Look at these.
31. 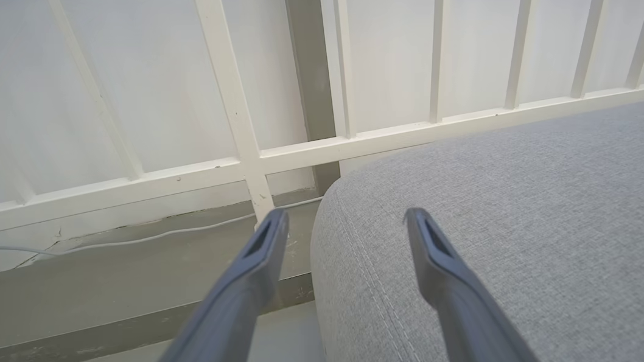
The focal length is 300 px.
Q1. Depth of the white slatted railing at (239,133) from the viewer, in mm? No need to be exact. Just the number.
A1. 552

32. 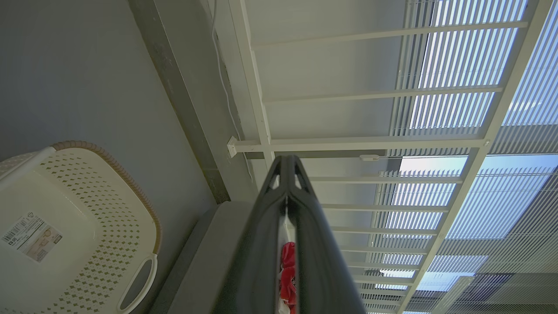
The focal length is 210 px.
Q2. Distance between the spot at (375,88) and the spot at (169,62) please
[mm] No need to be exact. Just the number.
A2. 824

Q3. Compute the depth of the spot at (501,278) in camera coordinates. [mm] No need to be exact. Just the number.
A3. 1485

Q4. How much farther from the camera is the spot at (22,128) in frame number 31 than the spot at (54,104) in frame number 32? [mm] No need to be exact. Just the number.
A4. 321

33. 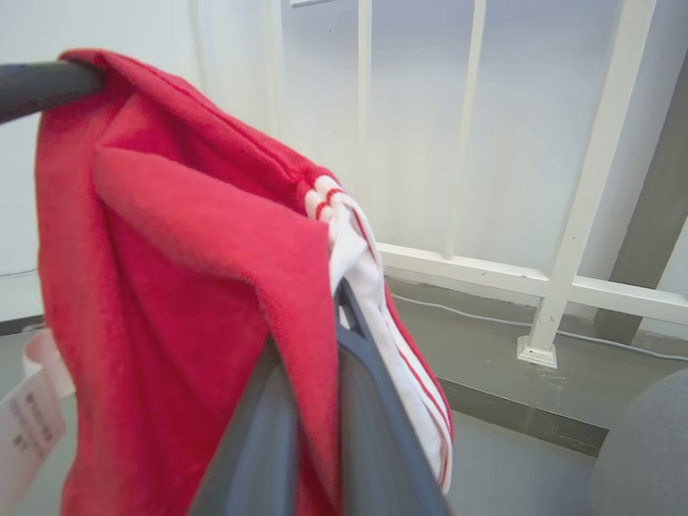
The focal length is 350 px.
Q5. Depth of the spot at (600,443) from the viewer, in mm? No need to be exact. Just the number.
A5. 627

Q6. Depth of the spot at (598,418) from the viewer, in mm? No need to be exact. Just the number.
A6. 635

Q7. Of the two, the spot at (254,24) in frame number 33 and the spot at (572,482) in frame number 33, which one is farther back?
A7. spot at (254,24) in frame number 33

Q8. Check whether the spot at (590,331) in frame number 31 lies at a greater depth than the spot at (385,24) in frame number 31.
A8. no

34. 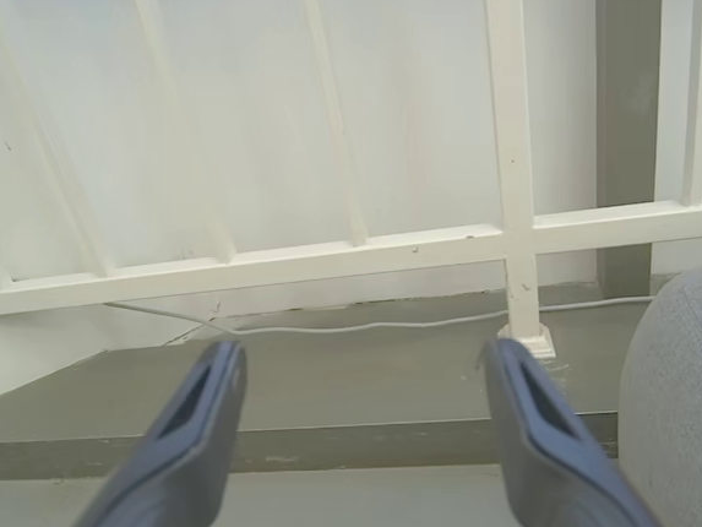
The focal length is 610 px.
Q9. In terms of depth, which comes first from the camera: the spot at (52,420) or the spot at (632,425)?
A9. spot at (632,425)

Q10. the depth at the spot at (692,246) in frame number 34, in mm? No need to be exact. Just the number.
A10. 941

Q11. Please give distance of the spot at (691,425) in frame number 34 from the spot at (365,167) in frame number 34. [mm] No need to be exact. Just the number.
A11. 728

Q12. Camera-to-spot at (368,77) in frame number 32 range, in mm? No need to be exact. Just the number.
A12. 926

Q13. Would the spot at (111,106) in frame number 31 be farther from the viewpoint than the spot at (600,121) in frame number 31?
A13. yes

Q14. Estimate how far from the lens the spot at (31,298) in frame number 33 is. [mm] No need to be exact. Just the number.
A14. 912

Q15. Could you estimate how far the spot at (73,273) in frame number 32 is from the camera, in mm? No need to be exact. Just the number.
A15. 387

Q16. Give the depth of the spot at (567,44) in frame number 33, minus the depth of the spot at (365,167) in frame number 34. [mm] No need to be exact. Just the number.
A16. -292

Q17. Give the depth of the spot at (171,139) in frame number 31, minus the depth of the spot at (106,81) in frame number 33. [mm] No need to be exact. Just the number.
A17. 653

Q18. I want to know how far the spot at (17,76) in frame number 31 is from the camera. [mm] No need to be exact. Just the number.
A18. 654

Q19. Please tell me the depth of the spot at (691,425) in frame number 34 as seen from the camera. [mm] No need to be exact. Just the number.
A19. 374

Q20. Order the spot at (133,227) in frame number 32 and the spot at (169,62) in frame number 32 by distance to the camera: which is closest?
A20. spot at (133,227) in frame number 32

